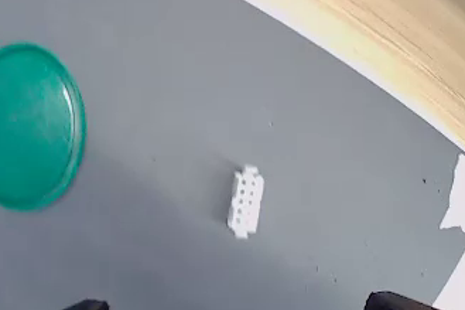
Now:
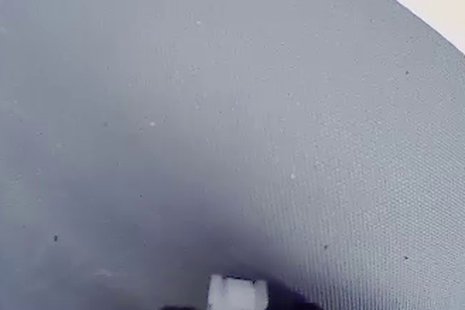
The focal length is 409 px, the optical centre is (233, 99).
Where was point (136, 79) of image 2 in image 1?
[199, 85]
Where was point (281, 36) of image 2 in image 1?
[266, 67]
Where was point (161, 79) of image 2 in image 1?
[211, 86]
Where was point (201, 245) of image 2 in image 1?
[228, 163]
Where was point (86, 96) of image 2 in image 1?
[173, 93]
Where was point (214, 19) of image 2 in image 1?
[235, 59]
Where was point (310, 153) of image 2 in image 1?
[278, 120]
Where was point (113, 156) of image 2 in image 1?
[187, 121]
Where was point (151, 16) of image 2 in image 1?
[206, 56]
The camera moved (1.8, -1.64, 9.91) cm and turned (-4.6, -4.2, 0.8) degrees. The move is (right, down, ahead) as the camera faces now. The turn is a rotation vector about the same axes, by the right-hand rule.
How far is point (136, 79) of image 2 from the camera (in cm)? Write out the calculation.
Same point in image 1: (199, 85)
Lens distortion: small
Without the rotation = (199, 85) rotated by (4.6, 4.2, -0.8) degrees = (229, 52)
Disparity in x = 229 − 136 = 93 px
Pixels from centre = 229 − 233 = -4 px
Depth = (focal length × move right − pixels from centre × move ahead) / disparity = (409 × 1.8 − (-4) × 9.91) / 93 = (736.2 − (-39.64)) / 93 = 775.84 / 93 = 8.3 cm
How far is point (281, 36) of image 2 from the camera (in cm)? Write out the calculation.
Same point in image 1: (266, 67)
Lens distortion: small
Without the rotation = (266, 67) rotated by (4.6, 4.2, -0.8) degrees = (296, 33)
Disparity in x = 296 − 281 = 15 px
Pixels from centre = 296 − 233 = 63 px
Depth = (focal length × move right − pixels from centre × move ahead) / disparity = (409 × 1.8 − 63 × 9.91) / 15 = (736.2 − 624.33) / 15 = 111.87 / 15 = 7.5 cm
